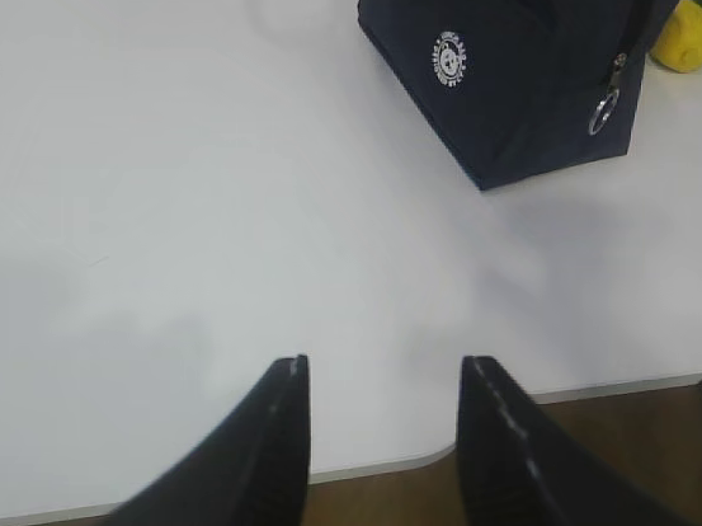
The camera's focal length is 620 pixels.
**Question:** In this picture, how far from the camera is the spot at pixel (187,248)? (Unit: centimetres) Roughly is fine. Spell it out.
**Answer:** thirty-three centimetres

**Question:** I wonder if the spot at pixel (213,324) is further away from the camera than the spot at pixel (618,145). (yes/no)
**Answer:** no

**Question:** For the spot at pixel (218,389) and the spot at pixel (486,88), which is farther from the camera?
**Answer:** the spot at pixel (486,88)

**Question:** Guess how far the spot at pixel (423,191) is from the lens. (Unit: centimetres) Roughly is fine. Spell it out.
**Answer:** thirty-seven centimetres

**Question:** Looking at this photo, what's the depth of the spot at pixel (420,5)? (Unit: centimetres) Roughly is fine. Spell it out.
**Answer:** thirty-seven centimetres

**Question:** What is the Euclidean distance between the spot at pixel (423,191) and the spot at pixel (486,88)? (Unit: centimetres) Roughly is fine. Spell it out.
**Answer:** seven centimetres

